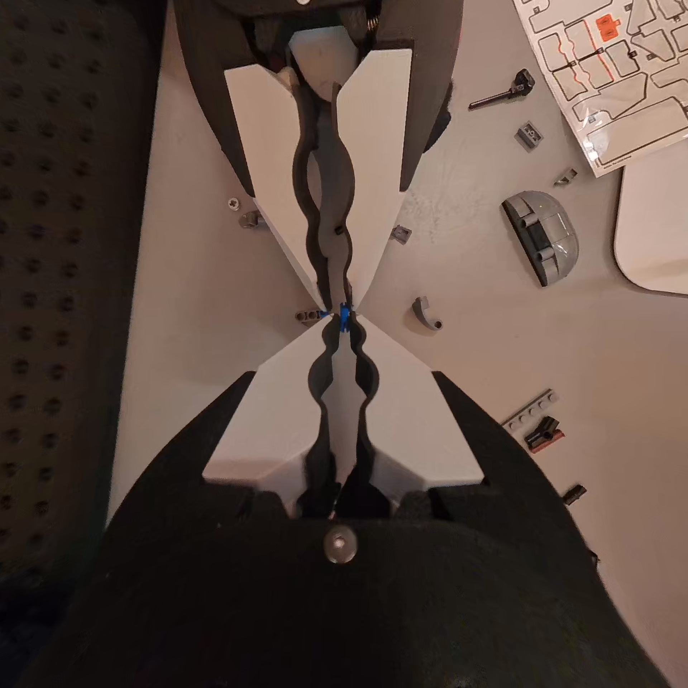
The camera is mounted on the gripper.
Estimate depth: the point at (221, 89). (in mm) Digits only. 105
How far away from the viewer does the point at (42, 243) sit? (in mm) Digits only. 183
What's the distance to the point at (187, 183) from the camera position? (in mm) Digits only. 203
